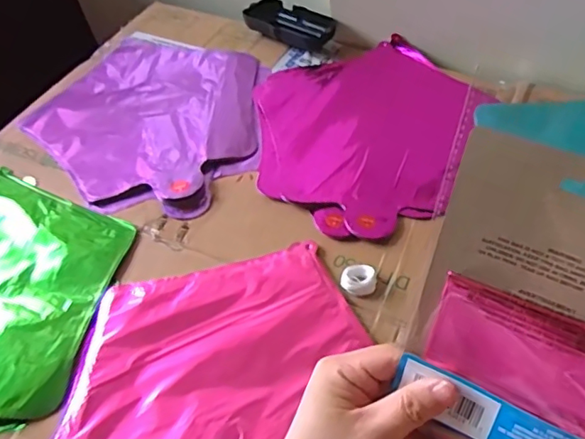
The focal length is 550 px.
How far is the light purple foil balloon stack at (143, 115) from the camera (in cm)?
55.8
